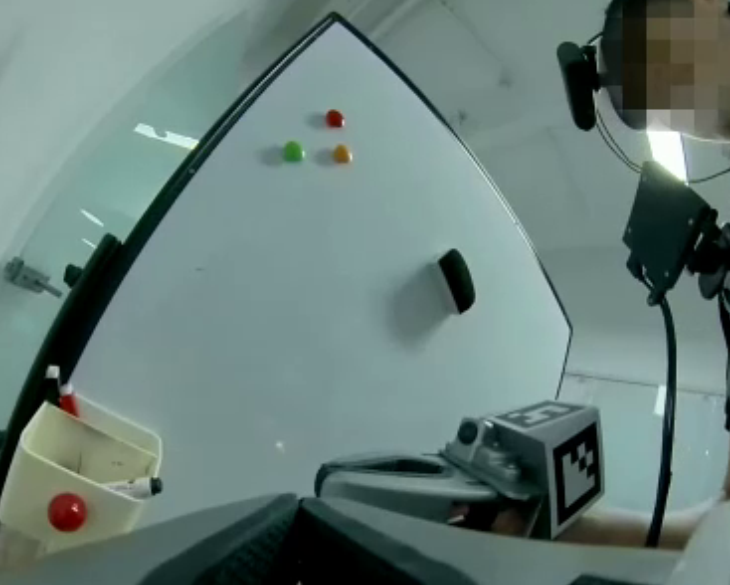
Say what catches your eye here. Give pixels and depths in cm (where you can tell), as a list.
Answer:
- tray [80,474]
- black eraser [456,283]: 53.0 cm
- whiteboard [317,297]: 39.1 cm

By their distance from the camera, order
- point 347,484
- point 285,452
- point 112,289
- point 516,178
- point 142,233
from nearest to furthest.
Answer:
1. point 347,484
2. point 112,289
3. point 142,233
4. point 285,452
5. point 516,178

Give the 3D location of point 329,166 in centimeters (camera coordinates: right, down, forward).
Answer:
(-4.6, -18.2, 42.4)

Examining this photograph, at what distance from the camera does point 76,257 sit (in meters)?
0.786

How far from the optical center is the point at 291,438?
34.7 cm

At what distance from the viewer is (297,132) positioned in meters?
0.399

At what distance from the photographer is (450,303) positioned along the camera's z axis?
0.550 m

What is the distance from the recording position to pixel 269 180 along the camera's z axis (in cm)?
36.5

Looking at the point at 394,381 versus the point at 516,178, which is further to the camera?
the point at 516,178

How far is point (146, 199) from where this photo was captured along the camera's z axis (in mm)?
1135

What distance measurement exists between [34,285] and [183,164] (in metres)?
0.829

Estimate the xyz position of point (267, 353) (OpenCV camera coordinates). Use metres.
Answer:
(-0.116, 0.072, 0.341)

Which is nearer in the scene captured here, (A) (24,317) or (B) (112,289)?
(B) (112,289)

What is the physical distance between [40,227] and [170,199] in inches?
31.03

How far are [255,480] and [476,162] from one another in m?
0.756

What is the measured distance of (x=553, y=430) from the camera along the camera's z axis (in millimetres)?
164

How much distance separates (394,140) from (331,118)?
0.130 meters

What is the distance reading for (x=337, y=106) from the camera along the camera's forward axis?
0.448 metres
